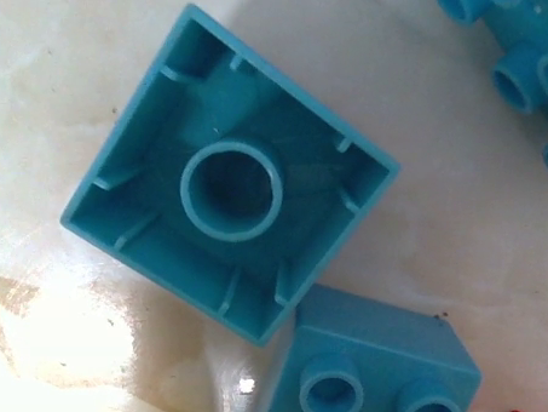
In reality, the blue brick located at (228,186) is thirty-one millimetres wide.
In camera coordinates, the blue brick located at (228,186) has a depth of seventy-five millimetres.
